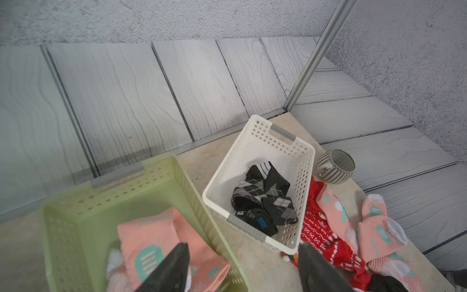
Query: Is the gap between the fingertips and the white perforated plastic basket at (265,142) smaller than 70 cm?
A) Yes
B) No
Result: A
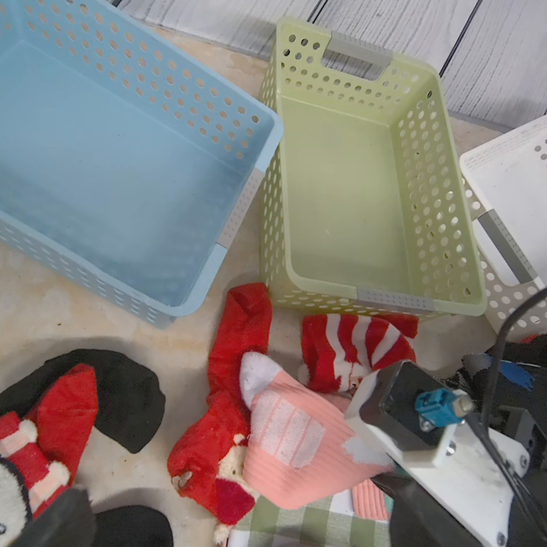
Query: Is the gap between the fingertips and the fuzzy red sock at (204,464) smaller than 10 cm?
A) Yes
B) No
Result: B
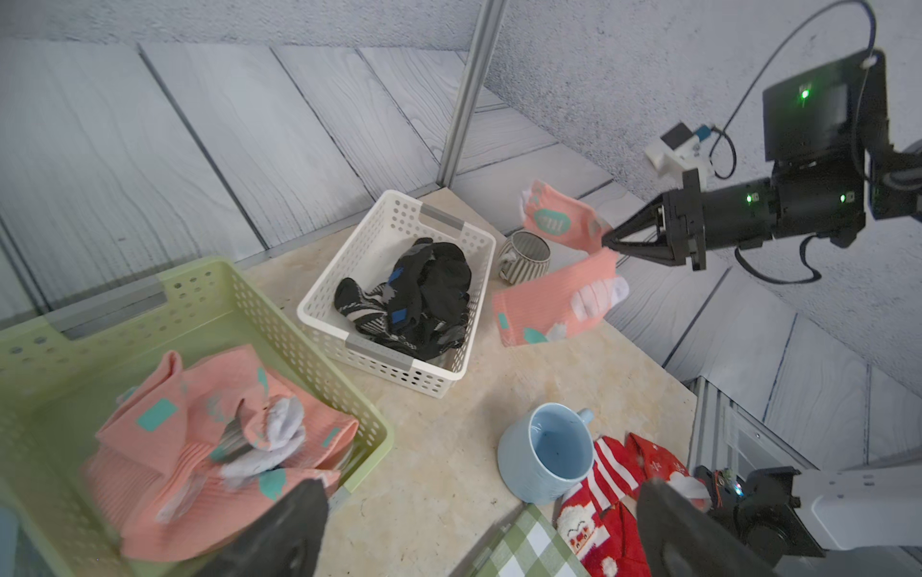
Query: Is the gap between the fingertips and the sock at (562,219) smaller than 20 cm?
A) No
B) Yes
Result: A
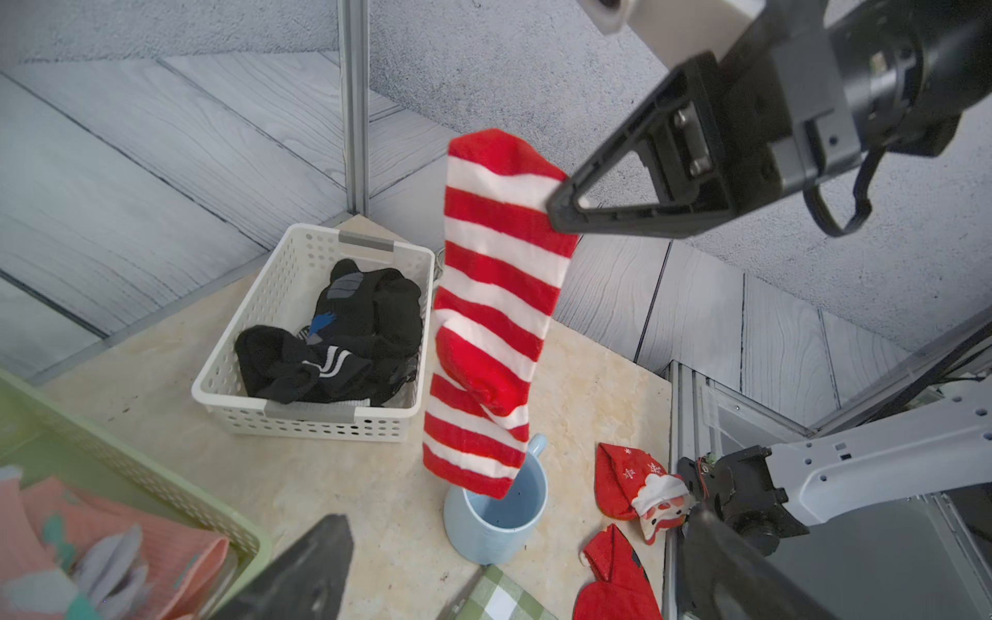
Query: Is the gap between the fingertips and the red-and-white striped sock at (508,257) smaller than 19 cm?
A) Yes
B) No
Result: A
